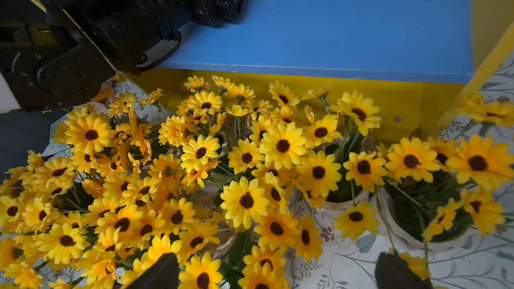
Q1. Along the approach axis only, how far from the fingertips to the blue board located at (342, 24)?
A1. 0.206 m.

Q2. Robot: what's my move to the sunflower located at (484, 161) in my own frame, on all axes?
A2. Right 0.142 m, then up 0.017 m, then forward 0.064 m.

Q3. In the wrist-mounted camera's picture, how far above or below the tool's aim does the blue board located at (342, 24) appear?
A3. Up 0.103 m.

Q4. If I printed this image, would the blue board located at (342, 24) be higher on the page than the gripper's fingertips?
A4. Yes.

